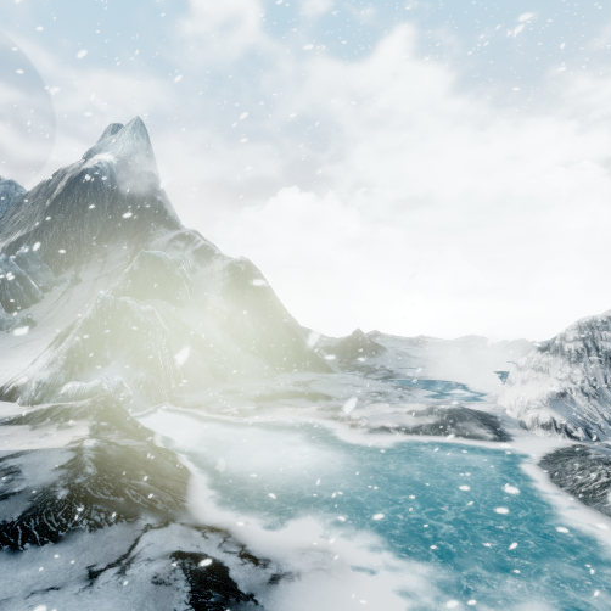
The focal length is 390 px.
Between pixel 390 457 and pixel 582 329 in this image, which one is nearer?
pixel 390 457

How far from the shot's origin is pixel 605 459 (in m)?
10.5

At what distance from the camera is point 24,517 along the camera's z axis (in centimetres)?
665

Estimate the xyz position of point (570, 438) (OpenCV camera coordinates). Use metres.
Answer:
(9.51, 4.86, 14.99)

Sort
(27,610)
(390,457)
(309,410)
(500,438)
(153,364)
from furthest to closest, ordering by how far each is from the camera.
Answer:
(153,364) → (309,410) → (500,438) → (390,457) → (27,610)

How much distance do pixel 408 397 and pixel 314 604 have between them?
18.4 metres

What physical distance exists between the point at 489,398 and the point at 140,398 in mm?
19528

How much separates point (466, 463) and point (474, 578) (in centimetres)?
633

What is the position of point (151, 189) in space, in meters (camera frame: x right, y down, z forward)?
(-19.29, -14.42, 47.06)

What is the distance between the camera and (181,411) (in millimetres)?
18360

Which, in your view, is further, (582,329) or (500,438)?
(582,329)

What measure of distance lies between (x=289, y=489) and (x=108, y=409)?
24.8 ft

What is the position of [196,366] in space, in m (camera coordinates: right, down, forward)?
(-7.32, 4.10, 25.27)

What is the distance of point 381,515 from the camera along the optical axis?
355 inches

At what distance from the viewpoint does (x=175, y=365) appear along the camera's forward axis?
23205mm

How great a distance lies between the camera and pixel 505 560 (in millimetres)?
7492

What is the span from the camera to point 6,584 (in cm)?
538

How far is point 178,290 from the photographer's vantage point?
30.8m

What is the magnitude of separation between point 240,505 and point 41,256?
38.7 meters

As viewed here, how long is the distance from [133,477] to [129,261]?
33.5 meters

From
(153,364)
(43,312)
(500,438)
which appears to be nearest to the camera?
(500,438)

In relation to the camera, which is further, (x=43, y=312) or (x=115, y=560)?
(x=43, y=312)

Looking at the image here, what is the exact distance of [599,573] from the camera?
721 cm
